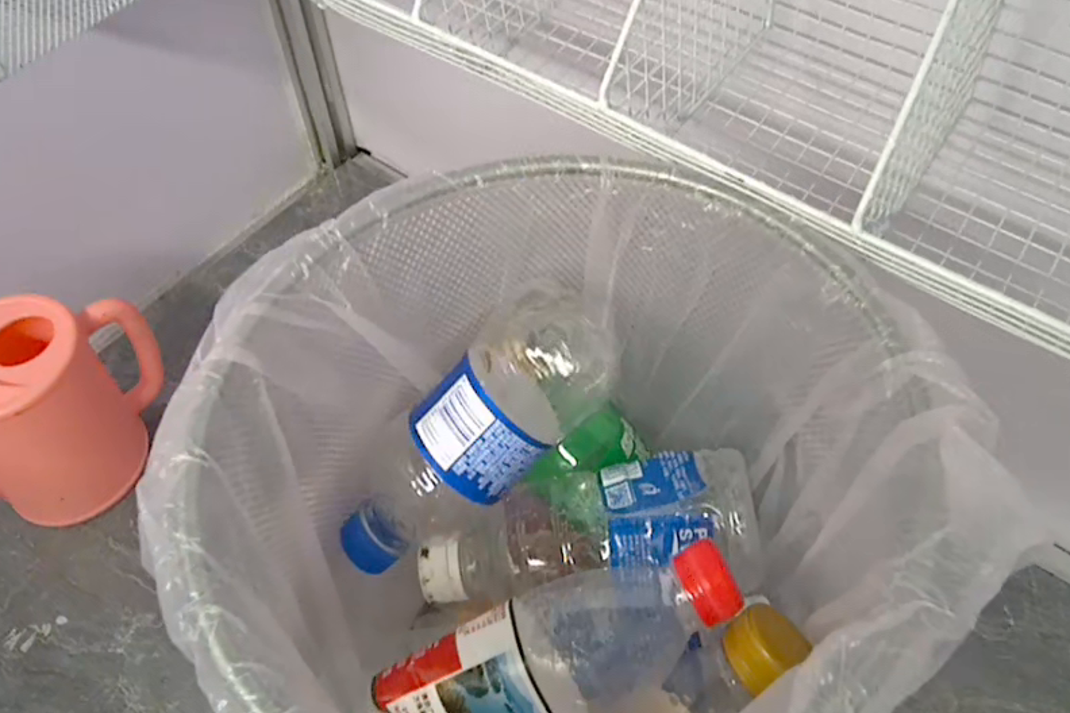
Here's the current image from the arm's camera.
- 3 cm of clearance, enough for the tall bottle at 527,386? (Y/N)
- N
- Report the depth value at the tall bottle at 527,386. I need it in centimetres.
- I'd estimate 40.4 cm.
- Next: overall length of the tall bottle at 527,386. I need it in centimetres.
- Estimated 15.2 cm.
